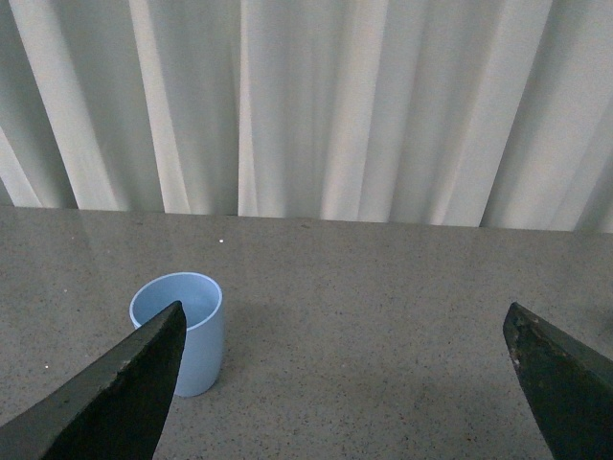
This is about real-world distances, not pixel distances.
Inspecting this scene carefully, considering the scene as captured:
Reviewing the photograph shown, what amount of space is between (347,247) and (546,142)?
354 millimetres

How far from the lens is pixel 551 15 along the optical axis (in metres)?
0.509

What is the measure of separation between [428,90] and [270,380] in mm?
458

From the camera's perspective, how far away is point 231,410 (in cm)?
35.7

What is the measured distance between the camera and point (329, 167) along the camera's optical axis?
0.624m

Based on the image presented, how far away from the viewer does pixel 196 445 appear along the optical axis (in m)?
0.327

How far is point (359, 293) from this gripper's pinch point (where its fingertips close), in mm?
419

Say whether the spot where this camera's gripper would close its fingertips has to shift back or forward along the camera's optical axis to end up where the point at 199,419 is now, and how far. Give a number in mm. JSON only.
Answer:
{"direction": "forward", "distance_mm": 247}

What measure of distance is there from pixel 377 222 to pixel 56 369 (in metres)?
0.514

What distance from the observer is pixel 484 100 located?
21.57 inches

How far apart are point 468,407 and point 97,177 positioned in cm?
62.8

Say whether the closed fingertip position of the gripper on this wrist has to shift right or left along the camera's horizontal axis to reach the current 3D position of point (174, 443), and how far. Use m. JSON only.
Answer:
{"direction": "left", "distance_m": 0.123}

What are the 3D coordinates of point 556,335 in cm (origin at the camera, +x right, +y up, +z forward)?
(5.6, -2.2, 8.5)

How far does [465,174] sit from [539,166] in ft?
0.402

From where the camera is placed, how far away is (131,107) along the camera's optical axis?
590 millimetres

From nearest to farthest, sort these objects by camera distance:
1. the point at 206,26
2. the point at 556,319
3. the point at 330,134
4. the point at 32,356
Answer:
the point at 32,356 < the point at 556,319 < the point at 206,26 < the point at 330,134

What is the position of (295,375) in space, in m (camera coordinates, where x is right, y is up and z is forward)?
(-0.011, -0.144, 0.394)

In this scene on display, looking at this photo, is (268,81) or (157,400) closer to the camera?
(157,400)

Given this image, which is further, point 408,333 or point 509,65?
point 509,65

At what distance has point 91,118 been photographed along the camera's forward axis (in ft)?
1.879

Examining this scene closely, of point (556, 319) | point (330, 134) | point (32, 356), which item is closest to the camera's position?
point (32, 356)

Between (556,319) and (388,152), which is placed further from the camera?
(388,152)

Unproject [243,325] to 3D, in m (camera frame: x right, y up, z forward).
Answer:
(-0.074, -0.106, 0.453)

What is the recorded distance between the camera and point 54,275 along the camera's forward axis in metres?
0.526

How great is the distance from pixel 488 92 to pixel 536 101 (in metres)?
0.093

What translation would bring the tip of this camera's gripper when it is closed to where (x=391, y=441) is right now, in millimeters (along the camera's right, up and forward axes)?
(66, -161, 234)

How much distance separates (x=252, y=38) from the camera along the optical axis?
1.599ft
